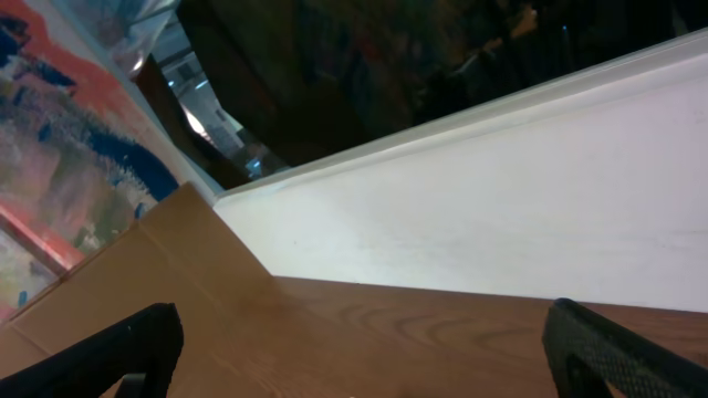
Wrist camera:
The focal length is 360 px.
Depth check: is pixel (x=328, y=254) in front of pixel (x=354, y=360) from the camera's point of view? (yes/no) No.
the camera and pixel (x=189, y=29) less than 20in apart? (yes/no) No.
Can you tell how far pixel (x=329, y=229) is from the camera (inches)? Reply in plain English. In this image, the depth of pixel (x=329, y=229) is roughly 36.5in.
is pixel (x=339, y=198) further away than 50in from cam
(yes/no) No.
